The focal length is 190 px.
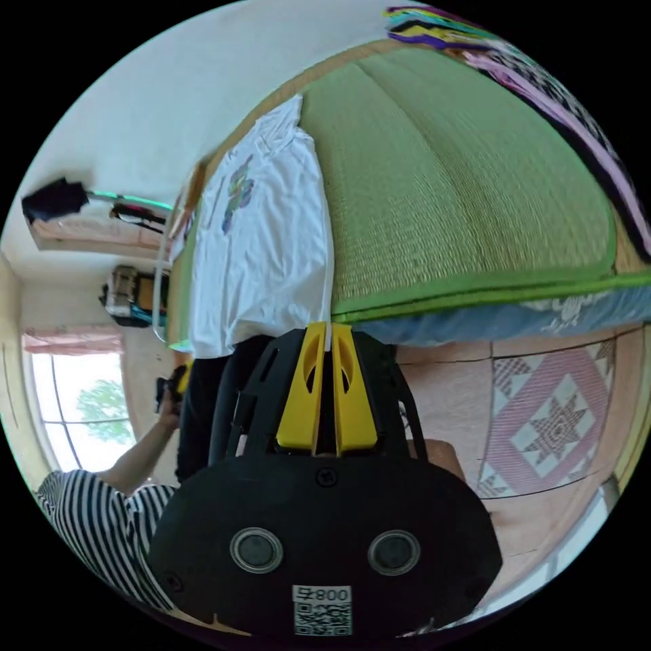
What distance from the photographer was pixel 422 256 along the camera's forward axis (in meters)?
0.178

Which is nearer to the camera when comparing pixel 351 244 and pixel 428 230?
pixel 428 230

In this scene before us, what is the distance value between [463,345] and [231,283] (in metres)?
0.829

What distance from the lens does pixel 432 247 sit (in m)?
0.169

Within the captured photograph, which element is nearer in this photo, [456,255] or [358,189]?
[456,255]

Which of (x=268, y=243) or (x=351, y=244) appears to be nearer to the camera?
(x=351, y=244)

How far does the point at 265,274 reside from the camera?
12.49 inches

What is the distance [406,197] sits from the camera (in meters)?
0.182

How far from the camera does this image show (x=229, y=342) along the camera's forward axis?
1.004ft

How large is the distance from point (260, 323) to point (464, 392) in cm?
80.9

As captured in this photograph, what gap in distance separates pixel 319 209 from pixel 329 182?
0.056 metres

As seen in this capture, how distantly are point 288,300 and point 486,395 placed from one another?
825 mm

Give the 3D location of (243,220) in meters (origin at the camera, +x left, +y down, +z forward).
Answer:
(0.211, -0.274, 0.399)

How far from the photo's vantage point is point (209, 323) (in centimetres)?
47.7

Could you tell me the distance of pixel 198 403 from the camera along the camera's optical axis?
0.390 metres

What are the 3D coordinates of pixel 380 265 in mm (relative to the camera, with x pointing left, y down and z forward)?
(-59, -75, 206)

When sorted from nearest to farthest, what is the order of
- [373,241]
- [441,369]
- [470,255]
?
[470,255]
[373,241]
[441,369]

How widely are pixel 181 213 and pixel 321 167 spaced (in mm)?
975

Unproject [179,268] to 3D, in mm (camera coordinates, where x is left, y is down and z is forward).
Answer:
(820, -345, 829)

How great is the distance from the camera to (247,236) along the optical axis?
0.373 meters

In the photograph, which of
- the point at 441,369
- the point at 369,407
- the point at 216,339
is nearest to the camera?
the point at 369,407

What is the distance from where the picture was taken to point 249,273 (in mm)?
351

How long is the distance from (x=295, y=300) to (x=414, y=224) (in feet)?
0.584
